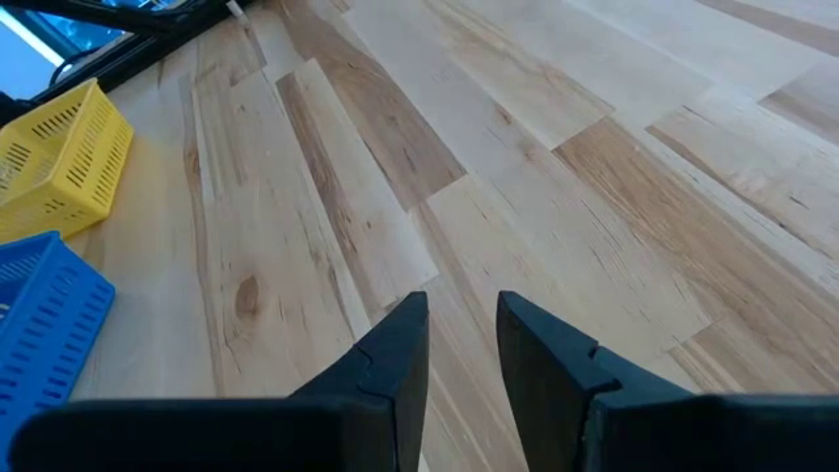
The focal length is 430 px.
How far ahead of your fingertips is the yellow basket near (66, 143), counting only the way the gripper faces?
258mm.
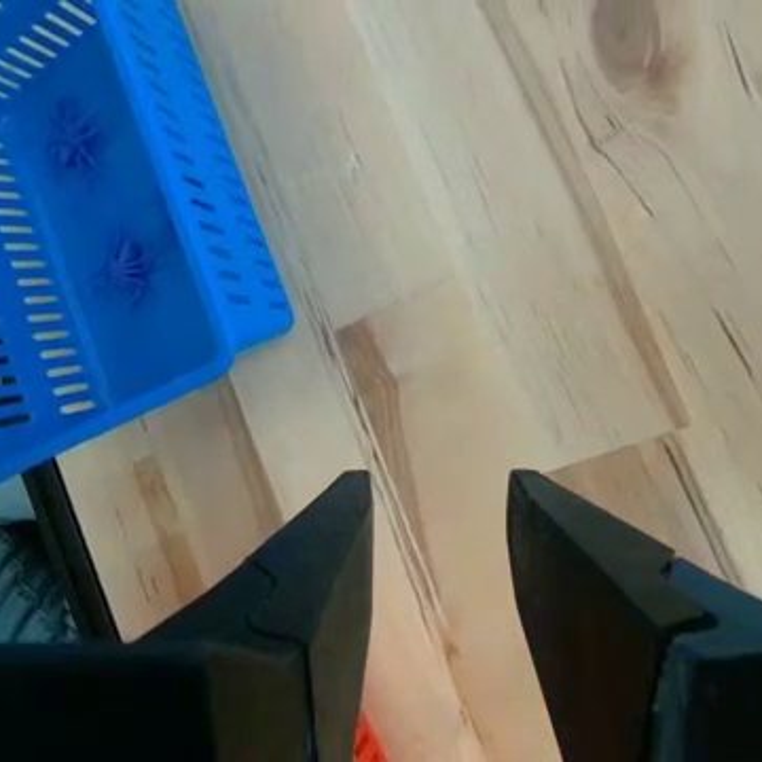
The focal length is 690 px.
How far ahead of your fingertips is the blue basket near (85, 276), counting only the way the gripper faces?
160mm.
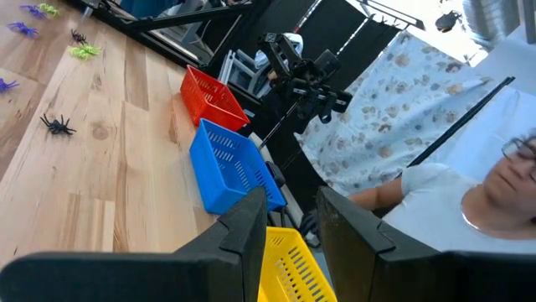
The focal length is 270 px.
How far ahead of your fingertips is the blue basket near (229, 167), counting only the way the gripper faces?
349mm.
